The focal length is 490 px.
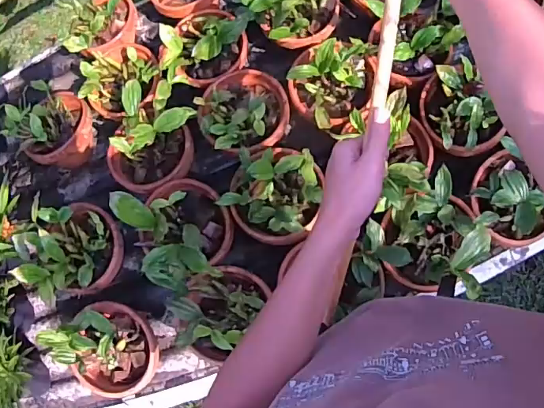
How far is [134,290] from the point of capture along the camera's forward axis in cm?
97.0

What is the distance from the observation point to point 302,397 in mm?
375

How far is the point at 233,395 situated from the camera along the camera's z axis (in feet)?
1.433

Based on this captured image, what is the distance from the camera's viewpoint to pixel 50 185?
1.054m

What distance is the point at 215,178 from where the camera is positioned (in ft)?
3.332

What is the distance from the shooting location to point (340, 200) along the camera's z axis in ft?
1.628

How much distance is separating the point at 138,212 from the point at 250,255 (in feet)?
0.810

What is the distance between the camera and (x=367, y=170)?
486 mm

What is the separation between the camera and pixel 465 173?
32.38 inches

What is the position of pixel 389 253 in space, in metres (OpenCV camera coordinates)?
(0.182, 0.080, 0.742)

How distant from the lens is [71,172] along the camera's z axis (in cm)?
106.3

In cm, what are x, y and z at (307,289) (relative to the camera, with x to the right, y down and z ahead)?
(3.4, 8.5, 47.4)

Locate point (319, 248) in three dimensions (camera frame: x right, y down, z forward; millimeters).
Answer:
(46, 45, 483)
